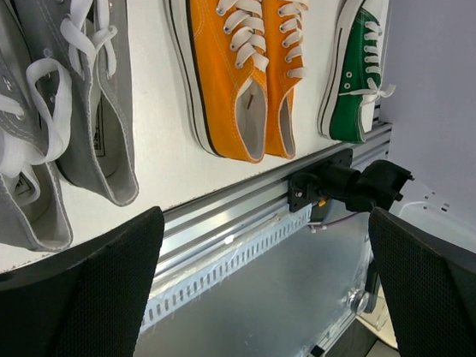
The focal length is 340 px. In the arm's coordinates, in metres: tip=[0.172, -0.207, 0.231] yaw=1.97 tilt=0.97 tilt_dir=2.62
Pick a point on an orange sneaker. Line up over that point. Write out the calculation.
Orange sneaker: at (214, 13)
Going straight down, the gripper lands at: (70, 137)
Error right in the image ≈ 0.126 m
Error up in the image ≈ 0.101 m
Image right, in the arm's axes = (cos(yaw), sin(yaw)) = (cos(1.97), sin(1.97)) = (-0.389, 0.921)
Image up, in the arm's axes = (-sin(yaw), cos(yaw)) = (-0.921, -0.389)
Move = error right × image right + error up × image up = 0.126 × (-0.389, 0.921) + 0.101 × (-0.921, -0.389) = (-0.142, 0.077) m
New position = tip + move = (0.172, -0.207) + (-0.142, 0.077) = (0.030, -0.130) m
Distance to move = √((-0.142)² + 0.077²) = 0.162 m
Already lined up (within 0.02 m)? 0.162 ≥ 0.02, so no
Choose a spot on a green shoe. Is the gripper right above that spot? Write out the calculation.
Green shoe: at (353, 91)
Going straight down, the gripper lands at: (70, 137)
Error right in the image ≈ 0.398 m
Error up in the image ≈ 0.009 m
Image right, in the arm's axes = (cos(yaw), sin(yaw)) = (cos(1.97), sin(1.97)) = (-0.389, 0.921)
Image up, in the arm's axes = (-sin(yaw), cos(yaw)) = (-0.921, -0.389)
Move = error right × image right + error up × image up = 0.398 × (-0.389, 0.921) + 0.009 × (-0.921, -0.389) = (-0.163, 0.363) m
New position = tip + move = (0.172, -0.207) + (-0.163, 0.363) = (0.009, 0.156) m
Distance to move = √((-0.163)² + 0.363²) = 0.398 m
Lined up (within 0.02 m)? 0.398 ≥ 0.02, so no
